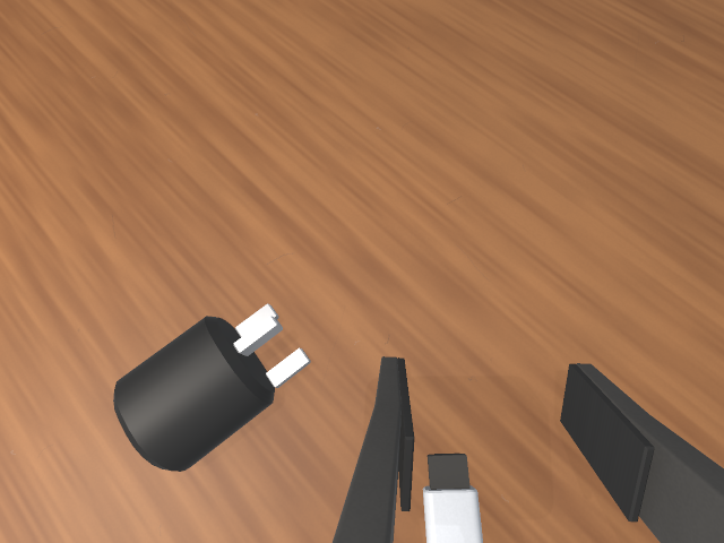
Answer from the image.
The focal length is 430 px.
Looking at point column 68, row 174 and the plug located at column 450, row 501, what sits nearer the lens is the plug located at column 450, row 501.
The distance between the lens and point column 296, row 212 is 8 in.
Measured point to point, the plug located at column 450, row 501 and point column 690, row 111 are 8 in apart.
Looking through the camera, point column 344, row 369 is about 7 in away.
